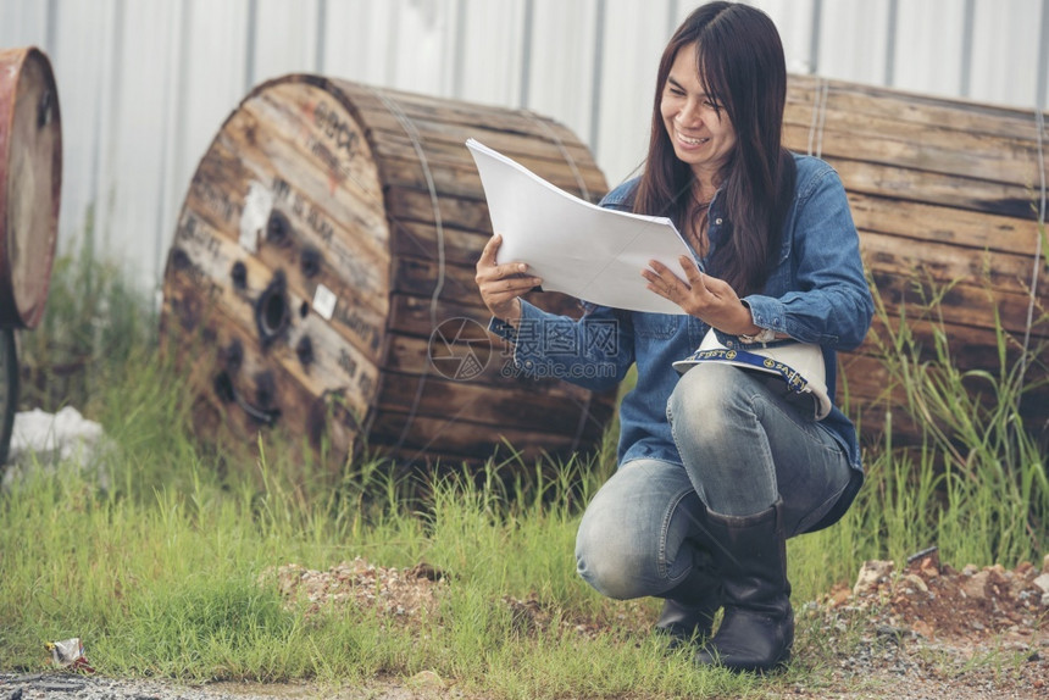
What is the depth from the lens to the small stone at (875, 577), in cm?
618.2
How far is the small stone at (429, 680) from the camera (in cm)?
463.9
